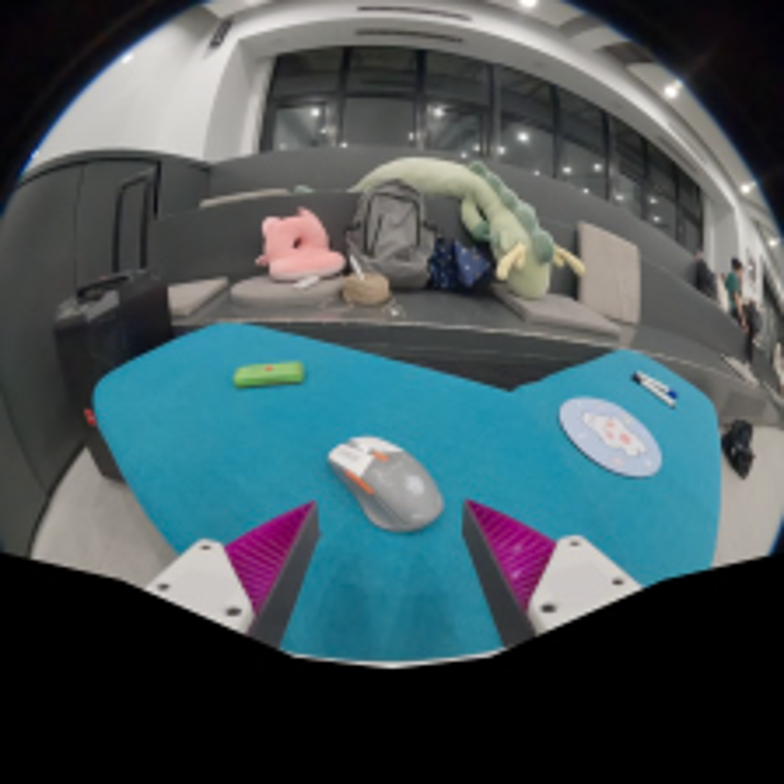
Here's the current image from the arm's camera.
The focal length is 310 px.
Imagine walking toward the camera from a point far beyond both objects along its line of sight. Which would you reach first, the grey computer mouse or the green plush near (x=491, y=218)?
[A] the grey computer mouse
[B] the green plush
B
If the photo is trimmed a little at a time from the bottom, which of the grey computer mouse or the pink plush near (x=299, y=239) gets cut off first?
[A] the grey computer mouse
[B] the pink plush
A
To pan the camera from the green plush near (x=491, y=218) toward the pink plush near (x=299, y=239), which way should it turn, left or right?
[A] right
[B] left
B
